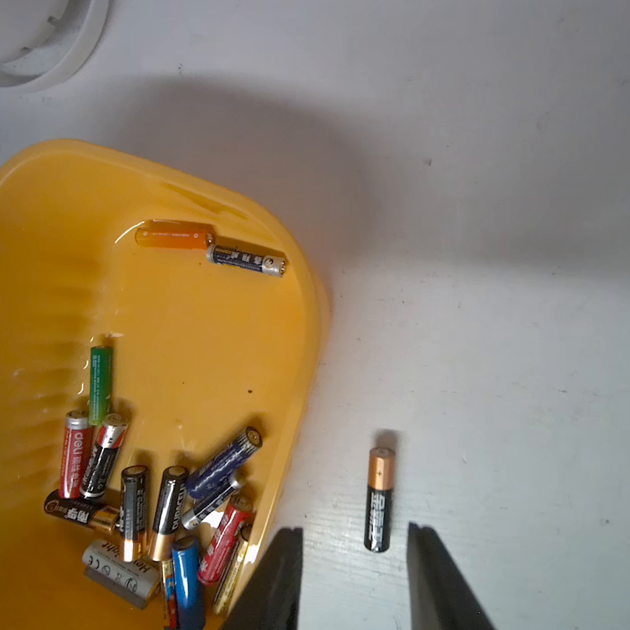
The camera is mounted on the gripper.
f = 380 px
For the fingertips to be even with the Duracell battery near column 135, row 473, the arm must advance 96 mm.
Looking through the camera, the green battery near column 102, row 353 is about 219 mm away.
The distance from the camera to the black-and-copper battery near column 381, row 455 is 191 mm.
